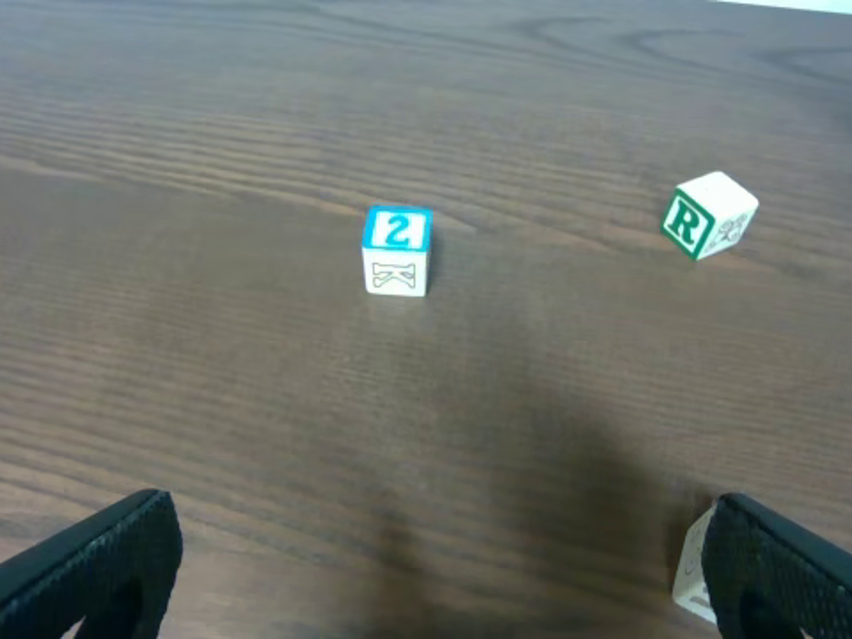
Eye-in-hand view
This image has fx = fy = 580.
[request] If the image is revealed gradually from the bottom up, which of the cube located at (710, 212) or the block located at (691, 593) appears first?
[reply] The block
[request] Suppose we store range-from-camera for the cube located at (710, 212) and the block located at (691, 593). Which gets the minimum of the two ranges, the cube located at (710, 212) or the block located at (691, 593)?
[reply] The block
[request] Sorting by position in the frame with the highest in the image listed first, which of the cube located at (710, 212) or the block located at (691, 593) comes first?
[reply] The cube
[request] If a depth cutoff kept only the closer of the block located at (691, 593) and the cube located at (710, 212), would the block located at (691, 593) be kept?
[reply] Yes
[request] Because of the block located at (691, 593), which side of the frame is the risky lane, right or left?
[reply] Right
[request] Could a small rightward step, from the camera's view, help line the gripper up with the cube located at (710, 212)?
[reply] Yes
